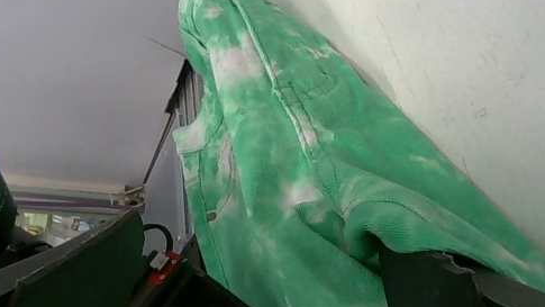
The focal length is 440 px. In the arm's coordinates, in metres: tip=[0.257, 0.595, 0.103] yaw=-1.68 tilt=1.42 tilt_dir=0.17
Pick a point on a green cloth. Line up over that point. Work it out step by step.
Green cloth: at (296, 250)
Where the gripper would land: (415, 246)
Offset right in the image ≈ -0.030 m
Offset up in the image ≈ 0.000 m
Image right, in the arm's axes = (cos(yaw), sin(yaw)) = (cos(-1.68), sin(-1.68)) = (-0.109, -0.994)
Image up, in the arm's axes = (-sin(yaw), cos(yaw)) = (0.994, -0.109)
Move = offset right · image right + offset up · image up = -0.030 · (-0.109, -0.994) + 0.000 · (0.994, -0.109) = (0.003, 0.030) m
Target = tip + move = (0.257, 0.595) + (0.003, 0.030) = (0.260, 0.625) m
Length of the move = √(0.003² + 0.030²) = 0.030 m
Already lined up (within 0.02 m)? 0.030 ≥ 0.02, so no
